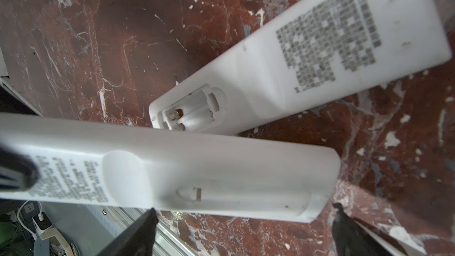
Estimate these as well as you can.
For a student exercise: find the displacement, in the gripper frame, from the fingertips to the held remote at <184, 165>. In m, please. 0.025 left, 0.029 up, 0.005 forward
